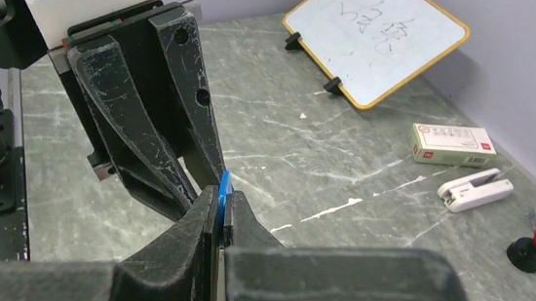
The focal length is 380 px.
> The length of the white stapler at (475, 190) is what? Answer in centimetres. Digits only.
9.9
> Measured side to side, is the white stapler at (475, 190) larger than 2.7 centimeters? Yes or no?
yes
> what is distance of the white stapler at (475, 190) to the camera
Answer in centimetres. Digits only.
52.6
